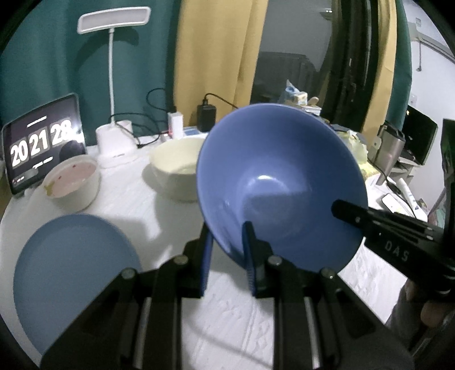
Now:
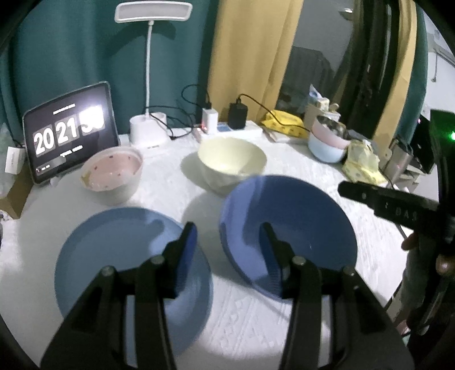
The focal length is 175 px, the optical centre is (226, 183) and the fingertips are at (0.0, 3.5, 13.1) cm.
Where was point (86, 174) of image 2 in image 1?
[50, 183]
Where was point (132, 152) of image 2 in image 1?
[92, 160]
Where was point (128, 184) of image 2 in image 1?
[79, 190]
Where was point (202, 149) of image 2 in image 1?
[157, 152]
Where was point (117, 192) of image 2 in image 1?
[70, 199]
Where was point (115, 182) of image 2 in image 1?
[71, 190]
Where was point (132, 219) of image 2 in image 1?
[80, 225]
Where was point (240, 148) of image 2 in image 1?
[197, 148]
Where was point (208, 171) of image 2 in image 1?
[160, 174]
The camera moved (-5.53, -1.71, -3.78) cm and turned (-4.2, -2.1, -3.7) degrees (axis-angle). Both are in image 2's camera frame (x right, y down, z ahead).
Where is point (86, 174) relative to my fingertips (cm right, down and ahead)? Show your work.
Same point in image 1: (50, 183)
Lens distortion: too large to triangulate
Depth by eye ≈ 23.2 cm
Right of the camera ≈ -24.2 cm
Down from the camera ≈ -1.7 cm
From the fingertips = (right, down, depth) − fingertips = (-24.2, -1.7, 23.2) − (0.0, 3.5, 13.1) = (-24.2, -5.2, 10.1) cm
Between the fingers? no
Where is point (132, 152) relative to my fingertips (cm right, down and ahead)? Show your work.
Same point in image 1: (92, 160)
Lens distortion: too large to triangulate
Depth by eye ≈ 28.5 cm
Right of the camera ≈ -17.2 cm
Down from the camera ≈ -5.7 cm
From the fingertips = (right, down, depth) − fingertips = (-17.2, -5.7, 28.5) − (0.0, 3.5, 13.1) = (-17.2, -9.2, 15.4) cm
Between the fingers? no
